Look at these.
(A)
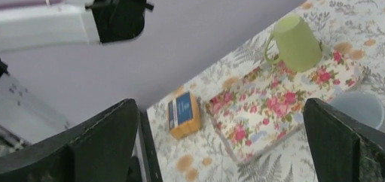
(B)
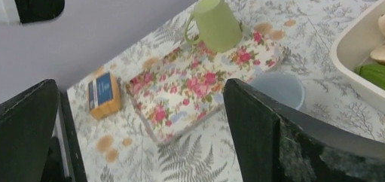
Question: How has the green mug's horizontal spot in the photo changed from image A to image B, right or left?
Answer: left

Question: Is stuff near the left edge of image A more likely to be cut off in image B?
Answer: yes

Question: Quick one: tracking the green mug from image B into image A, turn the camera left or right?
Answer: right

